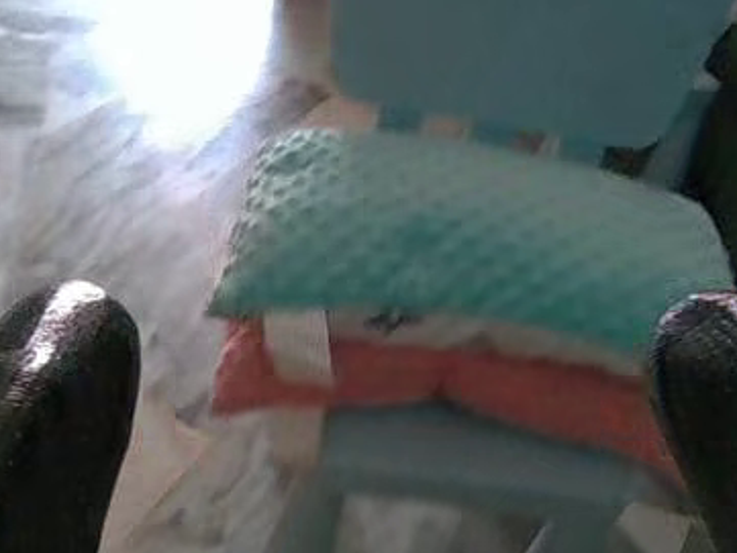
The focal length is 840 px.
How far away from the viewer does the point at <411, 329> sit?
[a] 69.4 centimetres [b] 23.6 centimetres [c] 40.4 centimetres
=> a
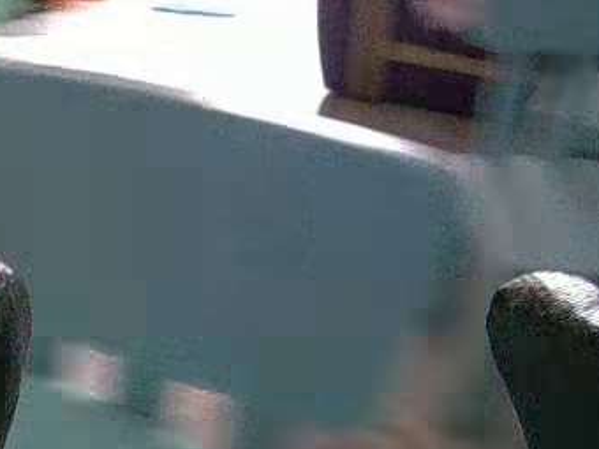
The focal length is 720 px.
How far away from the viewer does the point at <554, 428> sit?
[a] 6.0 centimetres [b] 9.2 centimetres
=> b
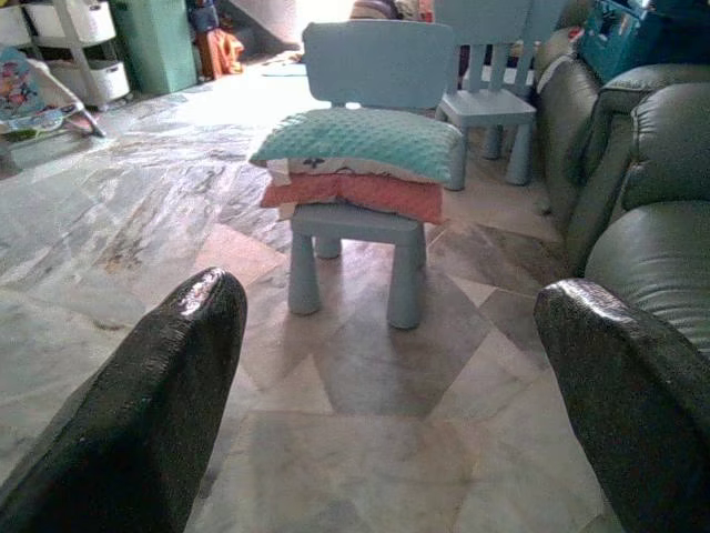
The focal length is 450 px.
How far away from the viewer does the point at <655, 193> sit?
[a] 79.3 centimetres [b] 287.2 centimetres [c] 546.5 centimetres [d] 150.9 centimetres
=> a
